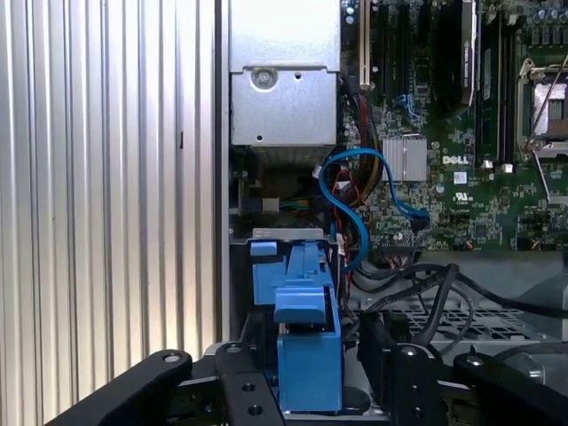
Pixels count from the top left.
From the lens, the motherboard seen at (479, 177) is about 14.0 inches away.
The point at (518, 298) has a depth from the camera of 12.7 inches.
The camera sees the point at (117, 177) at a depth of 14.4 inches.
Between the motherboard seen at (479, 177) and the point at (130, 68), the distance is 14.9 inches.
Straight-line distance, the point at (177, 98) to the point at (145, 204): 4.5 inches.
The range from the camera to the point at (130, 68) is 14.3 inches.
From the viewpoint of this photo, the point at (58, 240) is 14.3 inches away.
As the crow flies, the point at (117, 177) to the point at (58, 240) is 3.6 inches.
